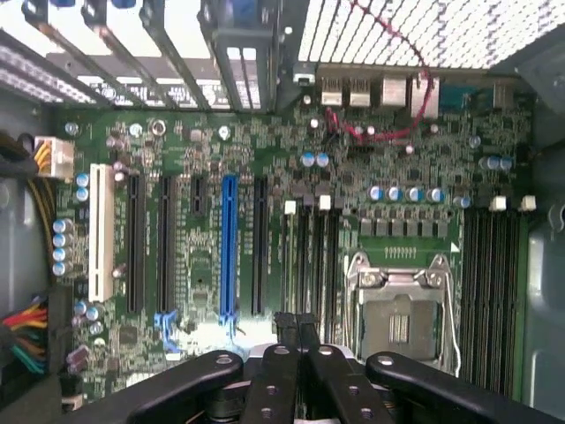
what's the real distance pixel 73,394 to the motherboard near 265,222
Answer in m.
~0.172 metres
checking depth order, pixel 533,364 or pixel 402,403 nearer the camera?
pixel 402,403
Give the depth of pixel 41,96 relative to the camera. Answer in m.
~0.204 metres
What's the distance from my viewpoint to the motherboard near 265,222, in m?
~0.230 metres
